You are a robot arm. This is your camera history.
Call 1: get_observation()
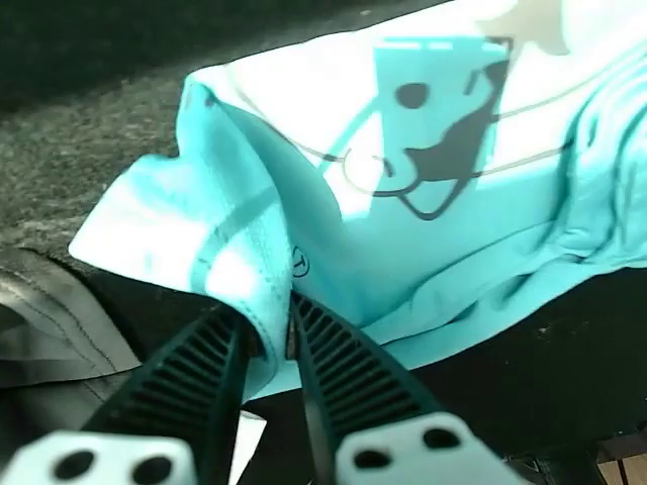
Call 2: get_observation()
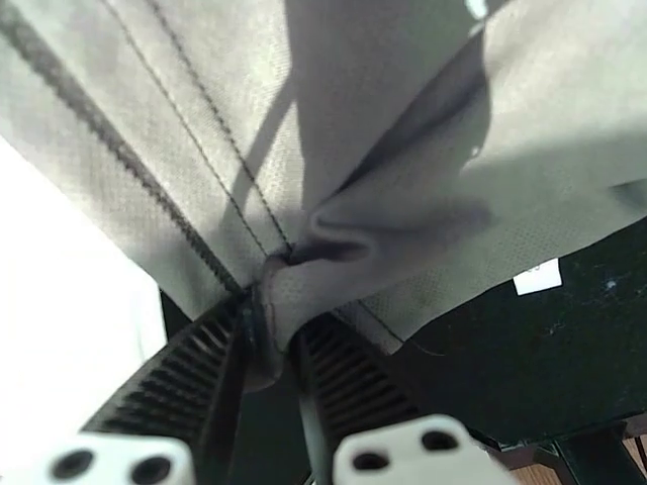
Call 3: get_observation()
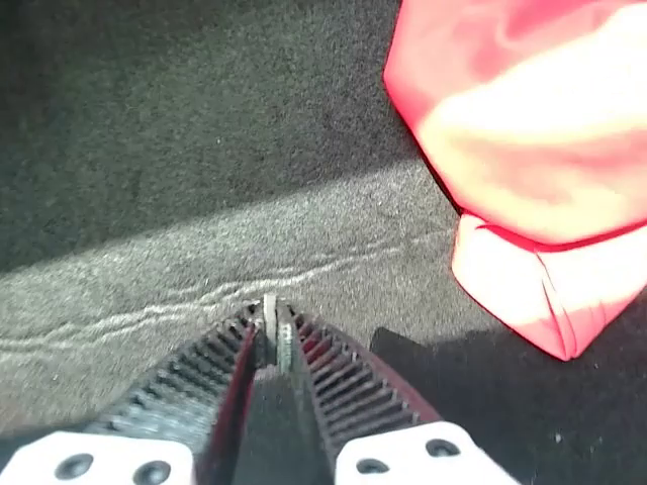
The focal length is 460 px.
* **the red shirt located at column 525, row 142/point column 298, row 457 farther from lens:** point column 298, row 457
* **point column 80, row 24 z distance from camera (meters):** 0.22
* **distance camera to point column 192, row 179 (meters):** 0.22
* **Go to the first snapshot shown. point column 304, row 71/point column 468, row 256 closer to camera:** point column 304, row 71
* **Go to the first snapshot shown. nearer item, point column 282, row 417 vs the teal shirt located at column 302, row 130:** teal shirt located at column 302, row 130
